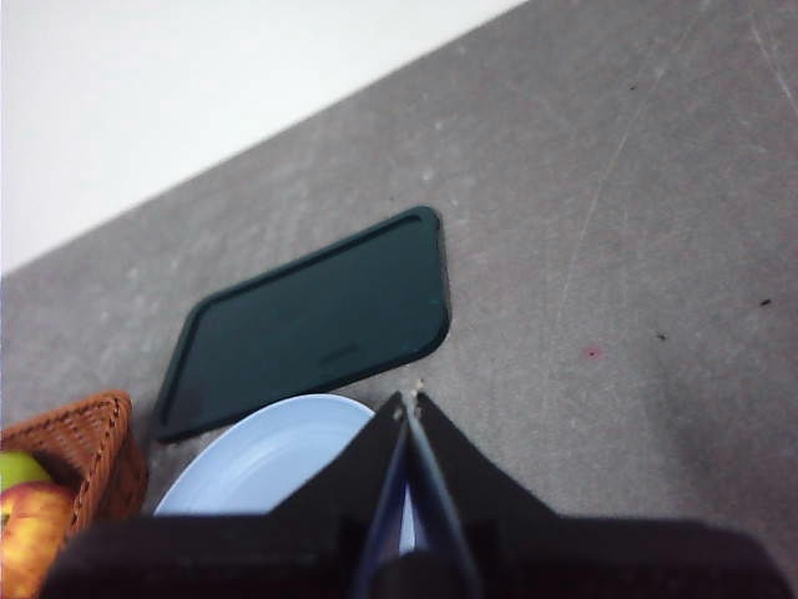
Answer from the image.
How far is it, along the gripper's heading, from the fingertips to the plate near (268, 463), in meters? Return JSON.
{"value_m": 0.216}

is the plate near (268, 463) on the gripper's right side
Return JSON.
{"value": false}

